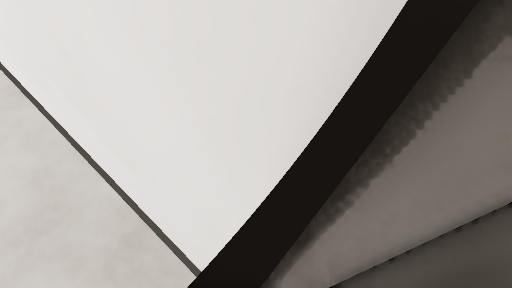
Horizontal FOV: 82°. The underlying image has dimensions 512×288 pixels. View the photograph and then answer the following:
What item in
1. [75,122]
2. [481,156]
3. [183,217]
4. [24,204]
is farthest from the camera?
[24,204]

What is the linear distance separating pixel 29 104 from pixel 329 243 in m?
1.56

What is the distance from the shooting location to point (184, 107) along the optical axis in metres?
0.24

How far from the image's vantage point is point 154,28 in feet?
0.63

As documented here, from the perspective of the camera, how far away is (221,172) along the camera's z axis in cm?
27.4

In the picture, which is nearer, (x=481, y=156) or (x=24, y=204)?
(x=481, y=156)

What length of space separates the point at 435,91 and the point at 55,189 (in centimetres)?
137.4

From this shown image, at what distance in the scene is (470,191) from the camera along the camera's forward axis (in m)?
0.23

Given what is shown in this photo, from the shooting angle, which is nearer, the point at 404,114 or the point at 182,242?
the point at 404,114

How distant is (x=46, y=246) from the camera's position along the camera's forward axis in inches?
41.93

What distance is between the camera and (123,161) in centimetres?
67.9

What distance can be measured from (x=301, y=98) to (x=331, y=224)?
12.18 inches

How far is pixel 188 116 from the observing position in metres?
0.24

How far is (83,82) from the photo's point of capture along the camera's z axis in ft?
1.46

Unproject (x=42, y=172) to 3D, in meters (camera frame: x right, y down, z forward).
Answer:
(-0.887, 0.118, 1.218)

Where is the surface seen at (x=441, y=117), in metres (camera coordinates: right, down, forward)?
(0.129, -0.018, 0.204)

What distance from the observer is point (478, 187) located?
0.715 feet

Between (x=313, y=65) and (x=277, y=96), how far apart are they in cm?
3.2

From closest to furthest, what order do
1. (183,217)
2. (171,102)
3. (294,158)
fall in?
(294,158) → (171,102) → (183,217)

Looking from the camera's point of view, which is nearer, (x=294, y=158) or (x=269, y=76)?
(x=269, y=76)

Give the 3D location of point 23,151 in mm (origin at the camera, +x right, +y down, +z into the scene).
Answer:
(-1000, 32, 1262)

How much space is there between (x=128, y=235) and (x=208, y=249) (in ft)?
2.08

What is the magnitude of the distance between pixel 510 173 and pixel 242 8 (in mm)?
204
